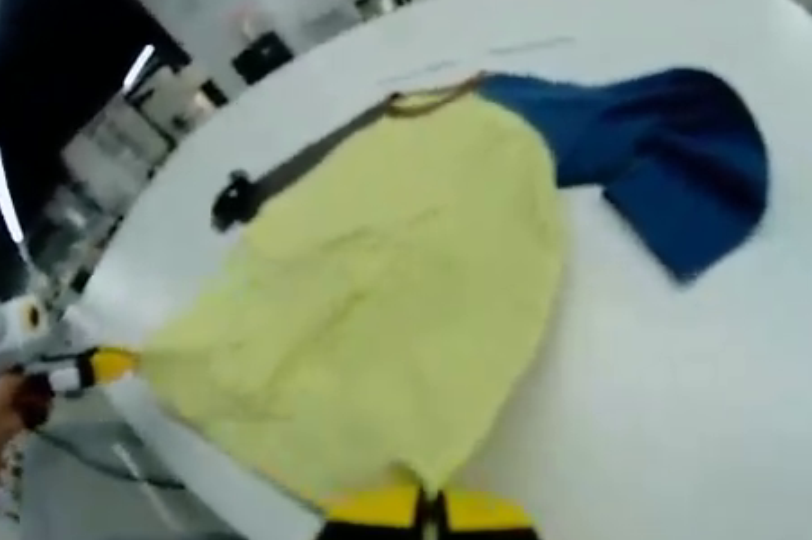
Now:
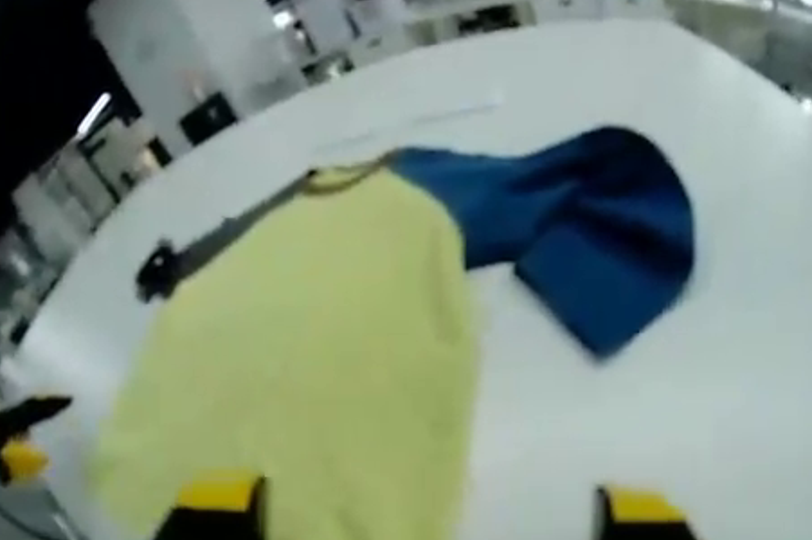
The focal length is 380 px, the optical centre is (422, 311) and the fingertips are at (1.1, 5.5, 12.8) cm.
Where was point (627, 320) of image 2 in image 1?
[706, 250]
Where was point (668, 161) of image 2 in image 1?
[745, 104]
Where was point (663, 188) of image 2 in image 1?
[739, 129]
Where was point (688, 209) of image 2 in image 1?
[763, 152]
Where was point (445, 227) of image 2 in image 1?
[537, 148]
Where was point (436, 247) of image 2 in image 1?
[530, 165]
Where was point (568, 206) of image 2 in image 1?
[651, 138]
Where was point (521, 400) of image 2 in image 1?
[609, 315]
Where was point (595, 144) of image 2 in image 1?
[675, 83]
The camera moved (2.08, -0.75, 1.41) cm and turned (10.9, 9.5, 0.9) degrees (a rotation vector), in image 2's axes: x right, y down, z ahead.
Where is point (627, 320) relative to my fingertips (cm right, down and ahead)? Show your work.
Same point in image 1: (706, 250)
Lens distortion: too large to triangulate
Estimated depth ~ 18.1 cm
Right of the camera ~ 10.9 cm
Down from the camera ~ 0.5 cm
From the fingertips = (right, down, depth) - fingertips = (10.9, 0.5, 18.1) - (1.1, 5.5, 12.8) = (9.8, -5.0, 5.3) cm
Would closing now pinch that exact spot? no
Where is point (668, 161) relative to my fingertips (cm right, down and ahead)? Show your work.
Same point in image 1: (745, 104)
Lens distortion: too large to triangulate
Estimated depth ~ 19.3 cm
Right of the camera ~ 15.9 cm
Down from the camera ~ -9.7 cm
From the fingertips = (right, down, depth) - fingertips = (15.9, -9.7, 19.3) - (1.1, 5.5, 12.8) = (14.8, -15.2, 6.5) cm
Would closing now pinch that exact spot? no
